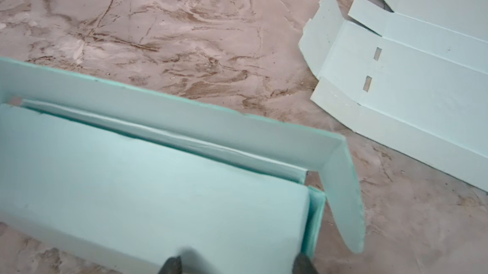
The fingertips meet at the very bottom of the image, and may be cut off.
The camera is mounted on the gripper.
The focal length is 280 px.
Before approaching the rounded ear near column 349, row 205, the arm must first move 42 millimetres to the right and 11 millimetres up.
